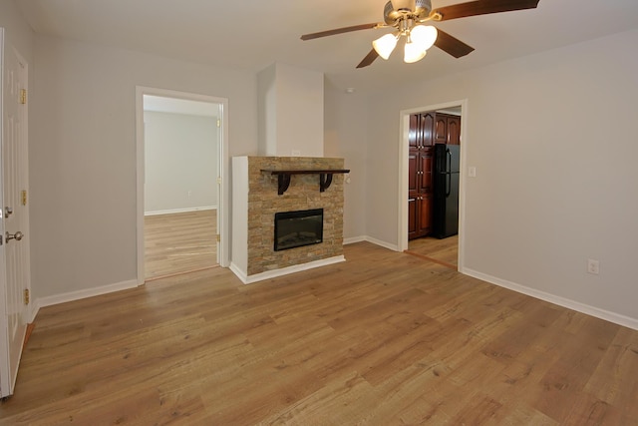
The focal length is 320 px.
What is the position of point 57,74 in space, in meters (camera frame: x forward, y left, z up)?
(2.88, 2.37, 1.26)

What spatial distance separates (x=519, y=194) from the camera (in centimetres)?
333

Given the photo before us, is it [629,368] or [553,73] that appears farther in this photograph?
[553,73]

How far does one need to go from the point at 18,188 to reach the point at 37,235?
77 centimetres

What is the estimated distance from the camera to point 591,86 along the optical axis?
9.12ft

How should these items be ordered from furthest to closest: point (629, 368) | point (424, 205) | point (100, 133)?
1. point (424, 205)
2. point (100, 133)
3. point (629, 368)

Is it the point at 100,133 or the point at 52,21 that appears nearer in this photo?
the point at 52,21

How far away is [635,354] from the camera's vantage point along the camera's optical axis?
2.26 m

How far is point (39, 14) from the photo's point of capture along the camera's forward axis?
245 cm

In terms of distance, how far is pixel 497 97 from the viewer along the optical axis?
344cm

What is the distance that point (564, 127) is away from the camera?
2.96 metres

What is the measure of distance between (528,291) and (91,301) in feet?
14.3

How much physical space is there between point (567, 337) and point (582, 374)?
19.9 inches

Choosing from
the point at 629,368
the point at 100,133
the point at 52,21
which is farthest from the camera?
the point at 100,133

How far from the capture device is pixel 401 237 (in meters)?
4.84

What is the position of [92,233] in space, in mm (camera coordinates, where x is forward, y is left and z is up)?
(3137, 2239, -207)

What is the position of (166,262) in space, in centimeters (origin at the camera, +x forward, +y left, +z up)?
(422, 202, -66)

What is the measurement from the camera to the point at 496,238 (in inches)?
141

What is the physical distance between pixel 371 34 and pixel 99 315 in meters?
3.40

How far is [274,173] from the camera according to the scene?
11.5ft

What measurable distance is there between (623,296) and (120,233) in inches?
185

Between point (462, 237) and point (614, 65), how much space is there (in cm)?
211

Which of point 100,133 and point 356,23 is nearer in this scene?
point 356,23
